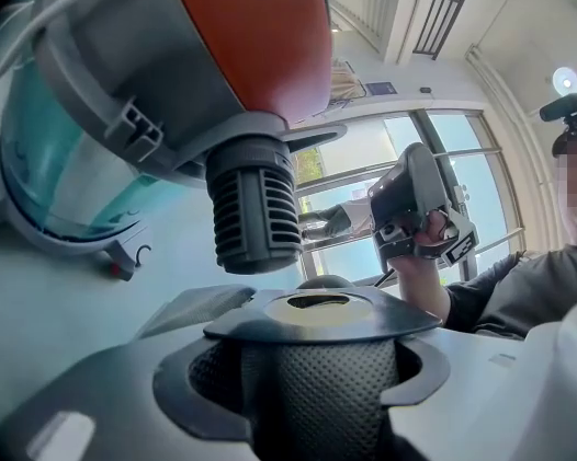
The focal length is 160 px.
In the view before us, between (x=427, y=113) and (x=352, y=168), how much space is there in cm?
188.6

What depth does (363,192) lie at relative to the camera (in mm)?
2247

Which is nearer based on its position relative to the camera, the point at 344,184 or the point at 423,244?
the point at 423,244

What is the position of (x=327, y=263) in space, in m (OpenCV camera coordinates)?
(0.565, 0.482, 2.334)

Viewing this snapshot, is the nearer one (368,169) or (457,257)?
(457,257)

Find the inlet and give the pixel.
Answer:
(253, 221)

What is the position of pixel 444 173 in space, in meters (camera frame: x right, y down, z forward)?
(2.440, -0.950, 1.896)

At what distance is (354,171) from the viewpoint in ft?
7.341

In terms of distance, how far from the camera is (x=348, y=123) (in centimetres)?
235.4

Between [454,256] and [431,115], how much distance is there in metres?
3.626

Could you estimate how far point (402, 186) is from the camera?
0.179 metres

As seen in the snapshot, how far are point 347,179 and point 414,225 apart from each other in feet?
7.582

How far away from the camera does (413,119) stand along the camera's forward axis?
210.9 cm

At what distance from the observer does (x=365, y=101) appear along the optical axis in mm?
1992

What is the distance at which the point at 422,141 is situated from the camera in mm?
2071

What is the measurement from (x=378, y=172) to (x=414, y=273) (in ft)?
8.015

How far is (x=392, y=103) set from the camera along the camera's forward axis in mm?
1951
